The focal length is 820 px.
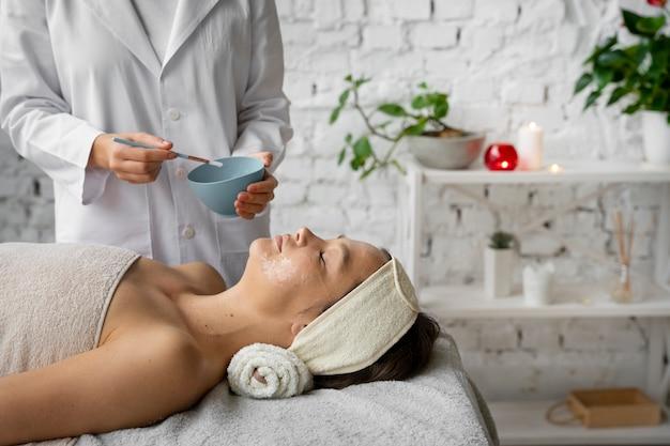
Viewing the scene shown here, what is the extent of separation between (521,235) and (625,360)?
677 mm

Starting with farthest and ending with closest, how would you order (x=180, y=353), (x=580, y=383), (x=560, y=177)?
(x=580, y=383) → (x=560, y=177) → (x=180, y=353)

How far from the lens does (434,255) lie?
3.14 metres

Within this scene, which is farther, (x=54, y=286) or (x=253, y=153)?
(x=253, y=153)

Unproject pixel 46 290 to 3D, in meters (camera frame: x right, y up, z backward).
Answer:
(-0.55, -0.13, -1.58)

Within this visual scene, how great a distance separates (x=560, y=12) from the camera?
2961mm

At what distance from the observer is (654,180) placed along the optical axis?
2.81 metres

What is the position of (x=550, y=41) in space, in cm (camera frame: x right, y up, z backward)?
(79, 66, -299)

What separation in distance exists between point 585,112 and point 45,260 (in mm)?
2123

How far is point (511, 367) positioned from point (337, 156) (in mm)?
1091

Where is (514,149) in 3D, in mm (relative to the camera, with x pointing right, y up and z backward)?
(607, 250, -2777)

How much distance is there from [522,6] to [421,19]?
37cm

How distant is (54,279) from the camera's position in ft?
5.23

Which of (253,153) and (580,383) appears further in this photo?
(580,383)

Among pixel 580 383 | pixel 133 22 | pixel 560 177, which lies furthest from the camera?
pixel 580 383

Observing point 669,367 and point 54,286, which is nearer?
point 54,286

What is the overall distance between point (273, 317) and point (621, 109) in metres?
1.90

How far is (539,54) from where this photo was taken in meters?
3.00

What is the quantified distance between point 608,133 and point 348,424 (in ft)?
6.63

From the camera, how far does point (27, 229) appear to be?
10.0 ft

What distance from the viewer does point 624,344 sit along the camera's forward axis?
128 inches

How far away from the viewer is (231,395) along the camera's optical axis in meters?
1.61

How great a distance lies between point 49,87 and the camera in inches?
75.7
